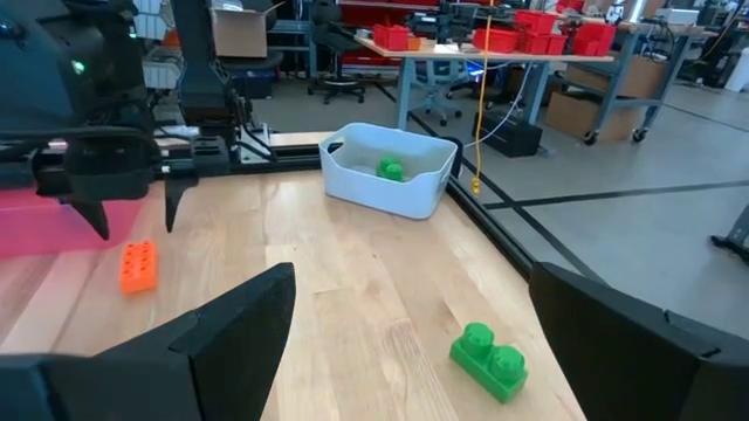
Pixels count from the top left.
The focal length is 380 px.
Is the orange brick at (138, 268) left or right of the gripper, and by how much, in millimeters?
left by 267 mm
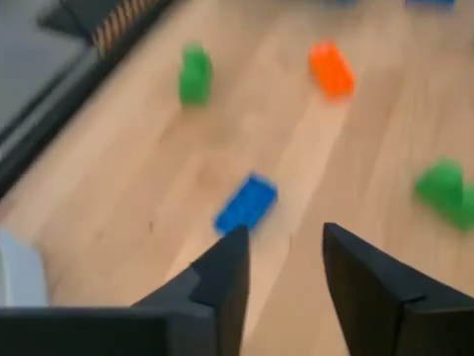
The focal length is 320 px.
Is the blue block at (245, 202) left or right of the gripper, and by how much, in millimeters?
left by 24 mm
